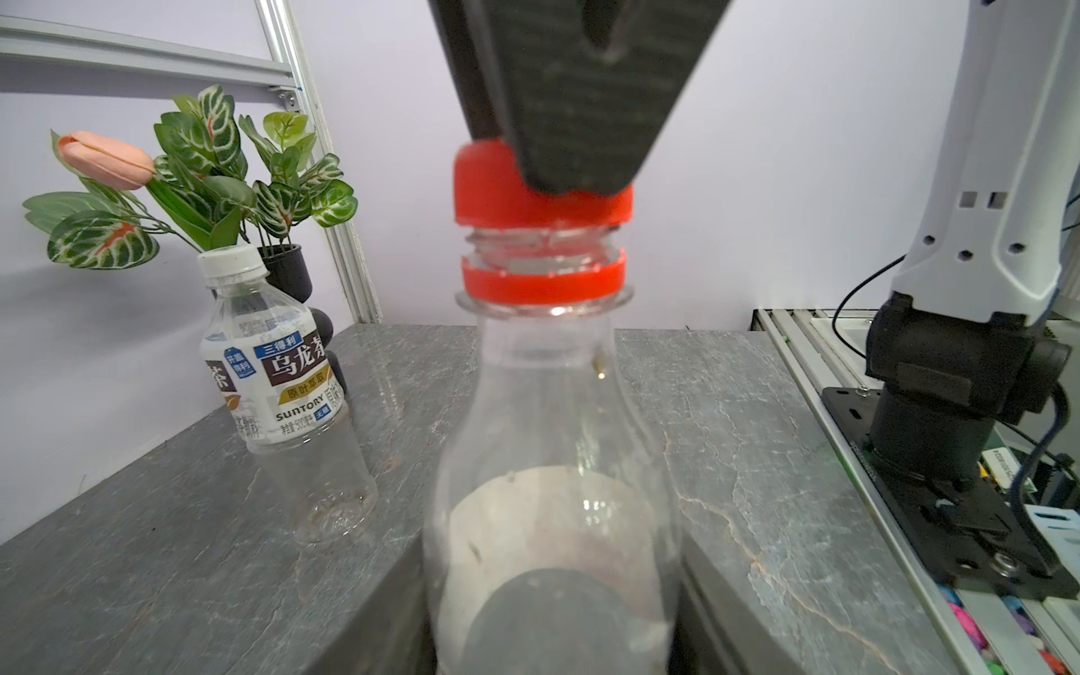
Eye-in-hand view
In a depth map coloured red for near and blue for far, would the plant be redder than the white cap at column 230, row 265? No.
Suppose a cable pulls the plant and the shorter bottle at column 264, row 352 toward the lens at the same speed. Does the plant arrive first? No.
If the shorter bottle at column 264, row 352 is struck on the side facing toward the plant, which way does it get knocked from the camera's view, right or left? Right.
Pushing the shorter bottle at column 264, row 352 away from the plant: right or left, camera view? Right.
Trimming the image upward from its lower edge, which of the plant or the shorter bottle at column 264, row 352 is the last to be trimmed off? The plant.
